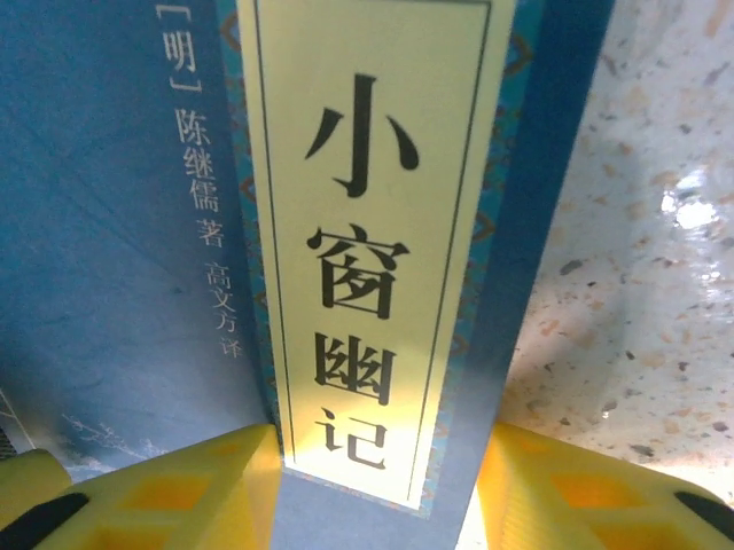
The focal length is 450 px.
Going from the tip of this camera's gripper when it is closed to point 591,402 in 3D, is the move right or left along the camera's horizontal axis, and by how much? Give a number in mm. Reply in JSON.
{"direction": "right", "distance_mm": 39}

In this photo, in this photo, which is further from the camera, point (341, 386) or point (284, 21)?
point (341, 386)

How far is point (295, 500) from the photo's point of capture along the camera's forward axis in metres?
0.105

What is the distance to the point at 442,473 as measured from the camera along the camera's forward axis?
8.5 cm

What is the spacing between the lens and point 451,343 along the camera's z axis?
0.223ft

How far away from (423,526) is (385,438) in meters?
0.029

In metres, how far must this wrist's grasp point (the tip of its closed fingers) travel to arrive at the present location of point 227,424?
0.032

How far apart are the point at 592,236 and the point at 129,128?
0.228 ft

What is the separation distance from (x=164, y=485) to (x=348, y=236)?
0.049 metres

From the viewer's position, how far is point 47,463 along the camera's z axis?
113 millimetres

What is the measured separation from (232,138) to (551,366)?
0.064m

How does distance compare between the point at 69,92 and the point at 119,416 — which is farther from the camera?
the point at 119,416

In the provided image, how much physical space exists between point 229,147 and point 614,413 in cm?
7.9

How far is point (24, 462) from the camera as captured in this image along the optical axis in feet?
0.357

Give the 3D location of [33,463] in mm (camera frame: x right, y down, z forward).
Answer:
(-83, 46, 110)

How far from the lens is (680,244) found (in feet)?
0.204

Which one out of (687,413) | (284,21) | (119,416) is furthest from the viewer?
(119,416)

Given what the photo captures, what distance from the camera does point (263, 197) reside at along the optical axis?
64 mm

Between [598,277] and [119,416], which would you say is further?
[119,416]

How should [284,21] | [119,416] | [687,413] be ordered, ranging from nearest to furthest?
1. [284,21]
2. [687,413]
3. [119,416]

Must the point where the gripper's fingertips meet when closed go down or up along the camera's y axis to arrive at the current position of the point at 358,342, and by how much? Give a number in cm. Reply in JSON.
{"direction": "up", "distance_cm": 2.5}

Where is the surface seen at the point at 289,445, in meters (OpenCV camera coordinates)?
(-0.016, 0.034, 0.093)

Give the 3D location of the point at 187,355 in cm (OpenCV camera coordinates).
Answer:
(-3.6, 1.5, 8.9)

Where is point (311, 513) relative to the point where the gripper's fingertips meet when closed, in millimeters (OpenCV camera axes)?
(-15, 22, 14)

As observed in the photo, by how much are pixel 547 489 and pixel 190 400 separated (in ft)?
0.236

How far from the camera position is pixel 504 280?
2.39 inches

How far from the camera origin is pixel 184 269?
78 millimetres
